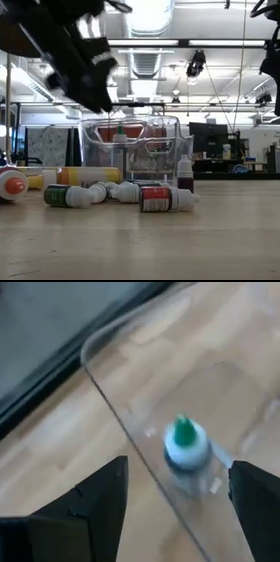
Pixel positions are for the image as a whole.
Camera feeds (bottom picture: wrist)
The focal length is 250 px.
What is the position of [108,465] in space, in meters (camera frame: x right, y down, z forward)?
(-0.011, 0.016, 0.095)

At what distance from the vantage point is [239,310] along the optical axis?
1.139 ft

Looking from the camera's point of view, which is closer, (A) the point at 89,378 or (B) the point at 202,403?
(B) the point at 202,403

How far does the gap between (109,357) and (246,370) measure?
0.182 meters

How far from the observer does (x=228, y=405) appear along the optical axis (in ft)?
0.910

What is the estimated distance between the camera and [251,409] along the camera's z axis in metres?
0.268

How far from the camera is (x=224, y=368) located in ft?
0.996

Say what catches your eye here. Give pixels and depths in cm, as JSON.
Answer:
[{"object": "green-capped bottle", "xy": [184, 441], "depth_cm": 15.6}, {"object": "tub", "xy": [140, 444], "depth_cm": 27.8}]

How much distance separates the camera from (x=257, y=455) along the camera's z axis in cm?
24.3

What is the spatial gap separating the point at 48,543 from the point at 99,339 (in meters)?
0.359

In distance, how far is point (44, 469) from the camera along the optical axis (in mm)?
290

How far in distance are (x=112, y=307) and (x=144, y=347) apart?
0.335ft

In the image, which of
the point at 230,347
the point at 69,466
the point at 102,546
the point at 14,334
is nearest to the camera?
the point at 102,546

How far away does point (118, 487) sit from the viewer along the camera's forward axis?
0.278ft

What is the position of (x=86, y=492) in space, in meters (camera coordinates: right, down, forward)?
(-0.015, 0.020, 0.072)

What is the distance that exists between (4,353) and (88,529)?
6.685 feet

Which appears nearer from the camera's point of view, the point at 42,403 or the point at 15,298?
the point at 42,403

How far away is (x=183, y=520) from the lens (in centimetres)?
22.9
